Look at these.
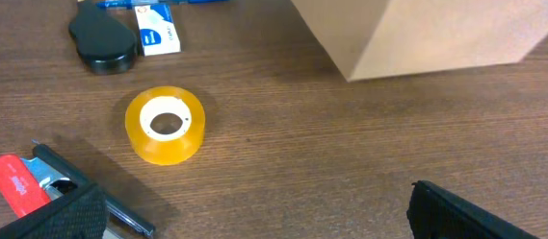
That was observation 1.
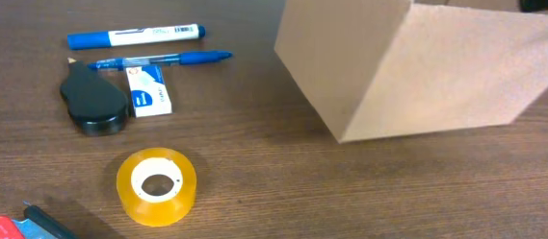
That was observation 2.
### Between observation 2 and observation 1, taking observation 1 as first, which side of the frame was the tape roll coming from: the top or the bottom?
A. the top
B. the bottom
A.

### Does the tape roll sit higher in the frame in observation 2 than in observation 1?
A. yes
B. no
B.

